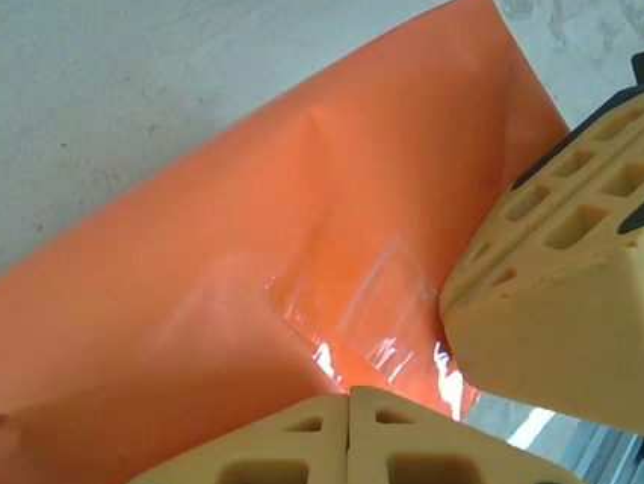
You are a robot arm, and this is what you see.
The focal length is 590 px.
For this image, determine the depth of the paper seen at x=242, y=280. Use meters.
Estimated at 0.086 meters.
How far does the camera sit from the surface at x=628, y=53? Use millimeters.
That's 481 millimeters.
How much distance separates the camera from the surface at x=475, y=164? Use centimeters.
About 12.4 centimeters from the camera.
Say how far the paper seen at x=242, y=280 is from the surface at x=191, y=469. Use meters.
That's roughly 0.026 meters.
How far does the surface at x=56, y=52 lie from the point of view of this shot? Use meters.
Close to 0.224 meters.
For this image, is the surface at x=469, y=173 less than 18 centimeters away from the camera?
yes
